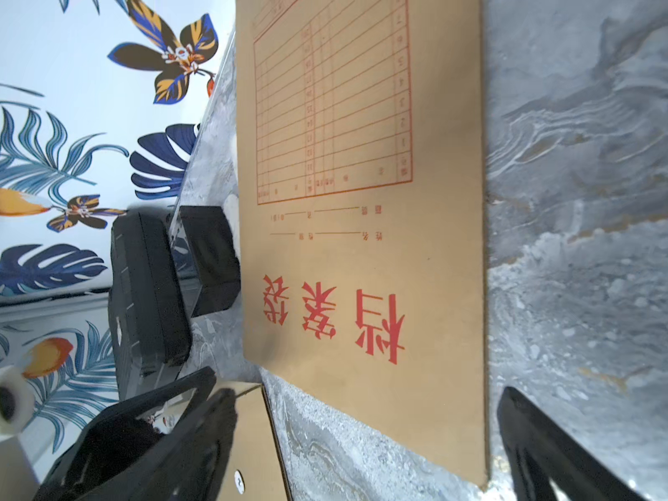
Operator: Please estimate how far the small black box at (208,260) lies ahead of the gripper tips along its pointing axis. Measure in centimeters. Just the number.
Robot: 20.0
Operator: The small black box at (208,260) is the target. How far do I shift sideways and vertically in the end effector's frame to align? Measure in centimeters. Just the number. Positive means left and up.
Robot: 17.6, -6.1
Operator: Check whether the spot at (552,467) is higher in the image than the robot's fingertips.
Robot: no
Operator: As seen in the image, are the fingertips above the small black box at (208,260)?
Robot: no
